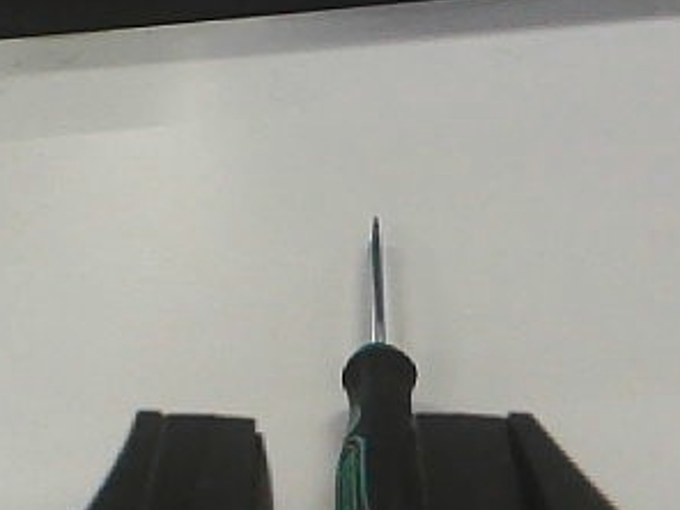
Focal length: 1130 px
**distance camera the spot at 304,318
(A) 46.5 centimetres
(B) 75.3 centimetres**
(A) 46.5 centimetres

**Which lies at a shorter distance from the camera: the spot at 492,508 or the spot at 35,134?
(A) the spot at 492,508
(B) the spot at 35,134**
(A) the spot at 492,508

**how far between the spot at 373,49 and the spot at 492,508
(A) 107.6 centimetres
(B) 59.7 centimetres
(C) 33.1 centimetres**
(B) 59.7 centimetres

**How far does the camera sit from the spot at 304,380?
(A) 21.5 centimetres
(B) 43.3 centimetres
(C) 10.7 centimetres**
(B) 43.3 centimetres

**please estimate depth for the spot at 373,49
(A) 148.3 centimetres
(B) 67.6 centimetres
(C) 30.8 centimetres**
(B) 67.6 centimetres

**Please give distance of the spot at 35,134 from the spot at 157,302.
(A) 9.7 centimetres
(B) 19.9 centimetres**
(B) 19.9 centimetres

**How far apart are the spot at 304,380 and the spot at 304,318 in real space, point to point?
(A) 2.5 centimetres
(B) 3.9 centimetres**
(B) 3.9 centimetres

